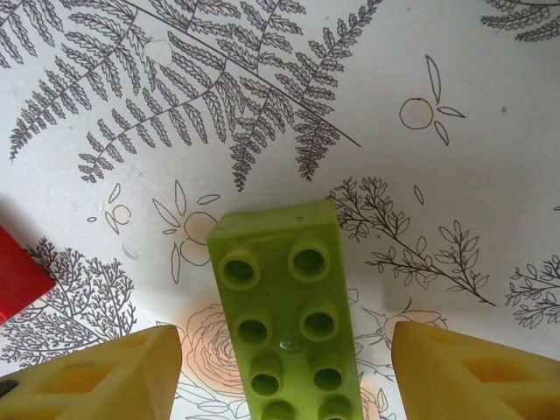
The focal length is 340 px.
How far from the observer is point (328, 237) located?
0.08m

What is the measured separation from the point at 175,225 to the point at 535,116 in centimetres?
10.1

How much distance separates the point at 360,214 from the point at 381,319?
0.04 meters

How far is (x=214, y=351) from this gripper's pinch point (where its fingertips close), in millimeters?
33

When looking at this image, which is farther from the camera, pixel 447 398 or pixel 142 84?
pixel 142 84

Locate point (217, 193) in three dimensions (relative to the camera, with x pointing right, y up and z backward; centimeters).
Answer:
(-1.8, 0.5, -9.7)

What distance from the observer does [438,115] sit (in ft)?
0.28

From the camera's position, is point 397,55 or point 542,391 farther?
point 397,55

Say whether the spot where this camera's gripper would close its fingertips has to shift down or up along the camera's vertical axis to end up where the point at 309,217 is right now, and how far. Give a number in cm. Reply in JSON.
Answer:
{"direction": "up", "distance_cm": 3.4}

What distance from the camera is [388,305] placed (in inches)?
4.07

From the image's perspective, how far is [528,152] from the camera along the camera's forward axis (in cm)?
8.8

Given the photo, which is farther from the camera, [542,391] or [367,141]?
[367,141]

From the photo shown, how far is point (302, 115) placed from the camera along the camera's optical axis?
8.9 centimetres

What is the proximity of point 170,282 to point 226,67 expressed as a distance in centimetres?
6.6

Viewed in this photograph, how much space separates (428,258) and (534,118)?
0.147 feet

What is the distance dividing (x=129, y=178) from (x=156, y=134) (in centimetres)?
1.6

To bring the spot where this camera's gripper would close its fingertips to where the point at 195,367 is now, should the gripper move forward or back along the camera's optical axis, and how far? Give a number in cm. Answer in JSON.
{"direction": "forward", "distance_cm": 2.3}

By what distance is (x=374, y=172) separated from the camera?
92 millimetres

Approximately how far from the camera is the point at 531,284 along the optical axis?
9.8 centimetres

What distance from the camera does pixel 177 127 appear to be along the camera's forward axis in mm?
93

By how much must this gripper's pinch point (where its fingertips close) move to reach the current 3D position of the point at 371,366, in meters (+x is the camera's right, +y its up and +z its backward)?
(0.028, -0.015, -0.017)

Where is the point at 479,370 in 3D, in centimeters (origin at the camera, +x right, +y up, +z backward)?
(4.2, -3.4, -7.2)

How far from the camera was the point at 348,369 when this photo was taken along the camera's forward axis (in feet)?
0.29

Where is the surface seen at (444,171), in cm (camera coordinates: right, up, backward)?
(4.3, 1.0, -9.1)
